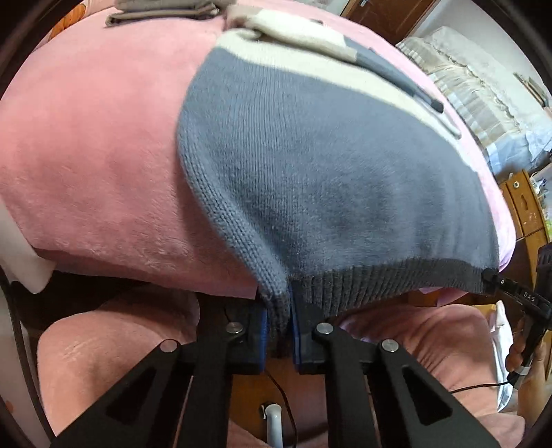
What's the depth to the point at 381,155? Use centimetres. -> 13.1
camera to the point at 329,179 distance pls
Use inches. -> 4.6
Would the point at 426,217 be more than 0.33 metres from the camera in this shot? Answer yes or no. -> No
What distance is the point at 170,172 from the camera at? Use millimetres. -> 98
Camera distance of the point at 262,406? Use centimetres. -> 45.7
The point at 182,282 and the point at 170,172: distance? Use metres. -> 0.065
